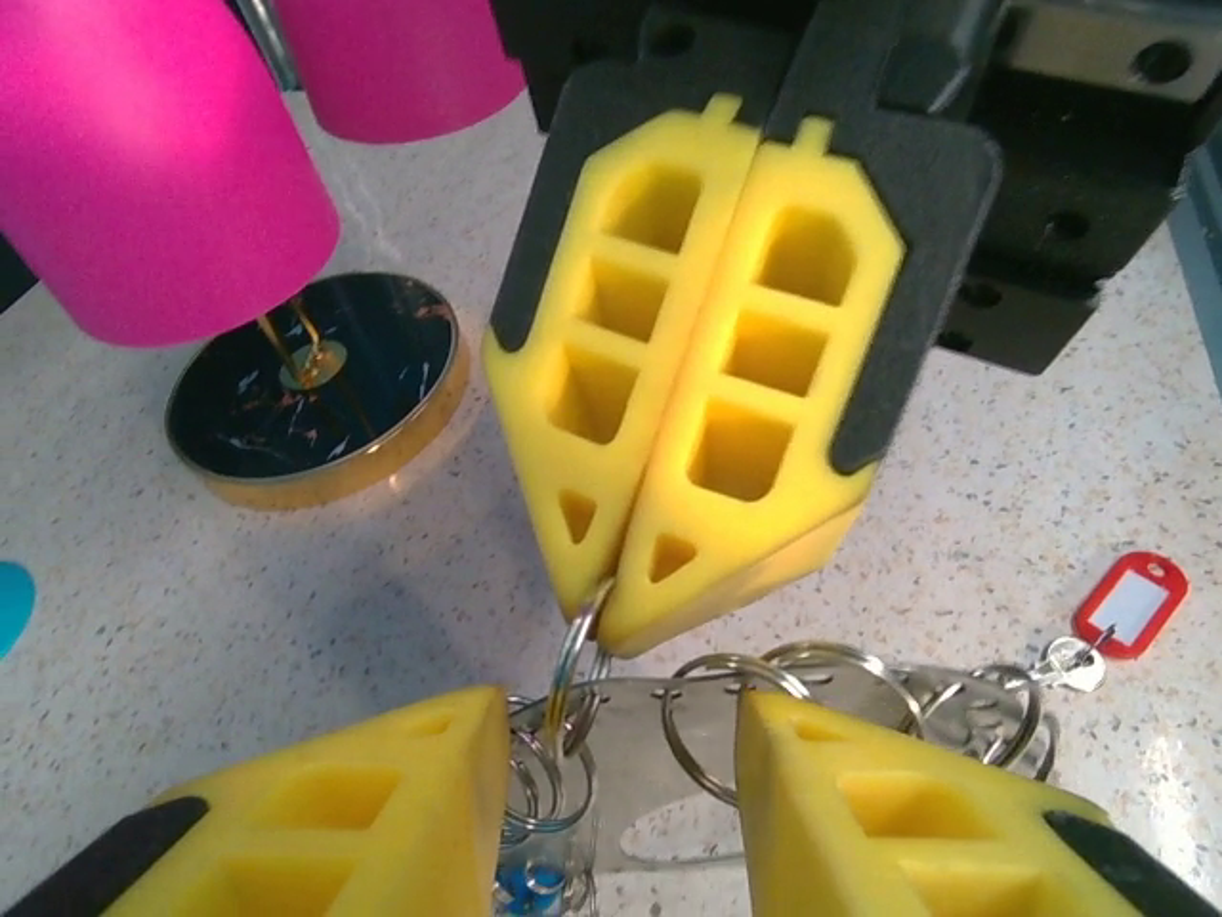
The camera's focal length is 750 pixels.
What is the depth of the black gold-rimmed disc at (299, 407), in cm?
35.8
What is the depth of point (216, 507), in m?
0.356
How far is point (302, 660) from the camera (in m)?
0.296
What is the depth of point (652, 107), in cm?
9.0
